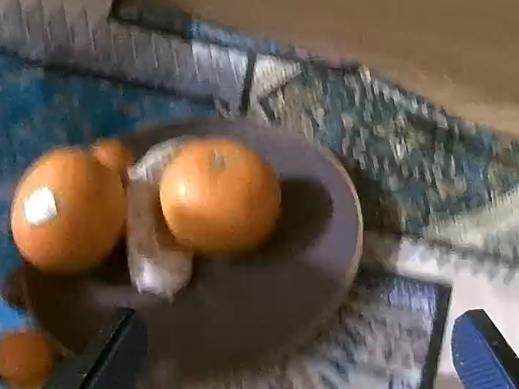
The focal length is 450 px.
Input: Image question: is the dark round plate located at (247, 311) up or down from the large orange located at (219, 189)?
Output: Down.
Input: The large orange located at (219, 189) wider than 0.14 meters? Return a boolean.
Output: False
